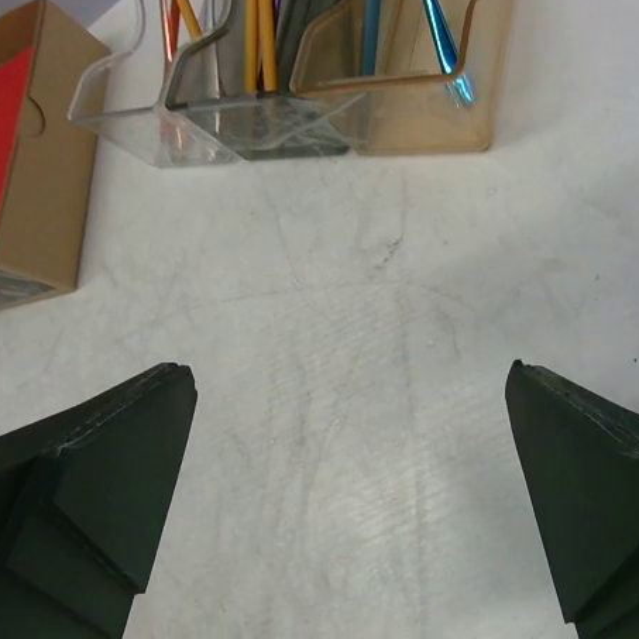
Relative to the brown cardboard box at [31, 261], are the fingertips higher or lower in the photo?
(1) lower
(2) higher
1
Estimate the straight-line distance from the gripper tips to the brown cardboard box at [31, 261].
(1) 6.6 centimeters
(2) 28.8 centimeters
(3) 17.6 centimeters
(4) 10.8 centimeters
2
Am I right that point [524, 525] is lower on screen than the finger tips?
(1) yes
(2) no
1
